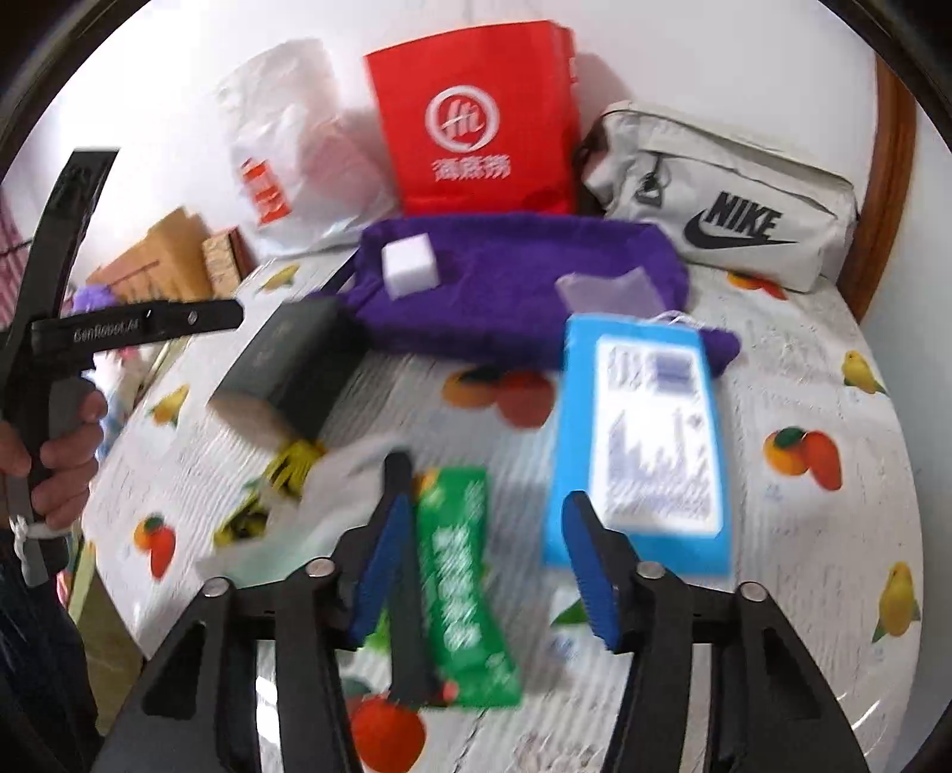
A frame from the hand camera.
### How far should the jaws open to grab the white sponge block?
~5.5cm

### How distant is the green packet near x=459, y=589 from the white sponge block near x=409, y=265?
~29.9cm

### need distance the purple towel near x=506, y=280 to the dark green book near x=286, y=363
~22.5cm

